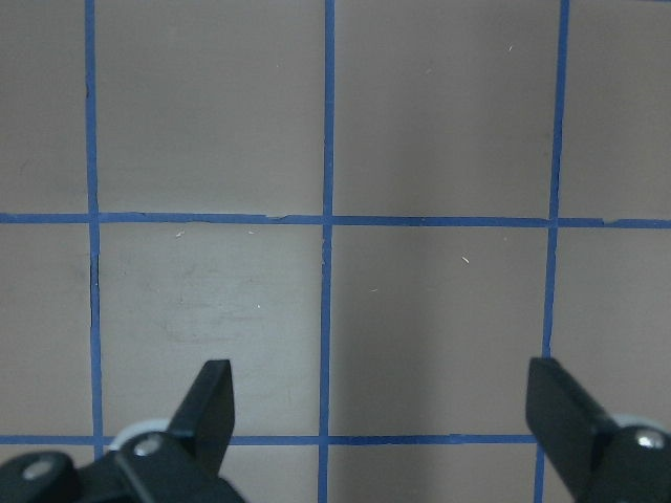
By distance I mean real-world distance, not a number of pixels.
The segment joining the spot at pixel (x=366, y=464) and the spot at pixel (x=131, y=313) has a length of 0.30 m.
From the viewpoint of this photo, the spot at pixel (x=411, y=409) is 0.53 m away.
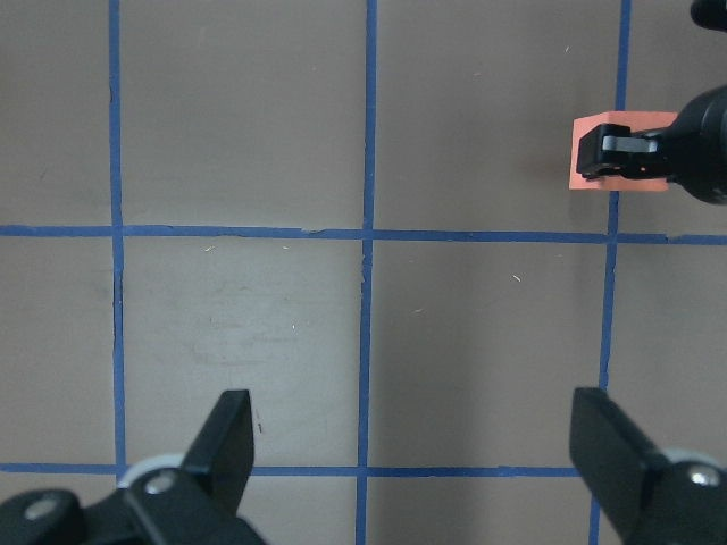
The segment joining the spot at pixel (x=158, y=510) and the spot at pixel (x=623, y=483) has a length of 0.09 m.
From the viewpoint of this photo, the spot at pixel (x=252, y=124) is 0.50 m away.
